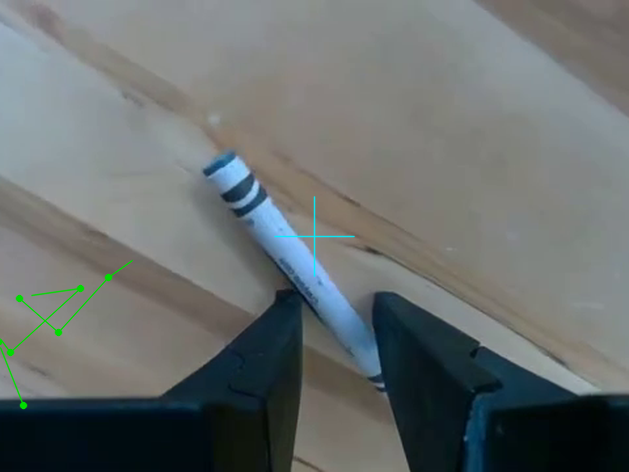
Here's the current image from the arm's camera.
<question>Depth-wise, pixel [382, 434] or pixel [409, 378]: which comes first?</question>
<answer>pixel [409, 378]</answer>
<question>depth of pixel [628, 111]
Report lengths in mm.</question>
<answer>82mm</answer>
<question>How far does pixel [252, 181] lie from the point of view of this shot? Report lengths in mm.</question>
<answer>95mm</answer>
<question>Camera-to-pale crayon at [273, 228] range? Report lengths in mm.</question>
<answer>98mm</answer>
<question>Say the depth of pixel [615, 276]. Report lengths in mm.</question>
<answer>99mm</answer>
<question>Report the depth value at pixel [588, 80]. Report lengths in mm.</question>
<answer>80mm</answer>
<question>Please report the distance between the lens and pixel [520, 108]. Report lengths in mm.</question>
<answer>83mm</answer>
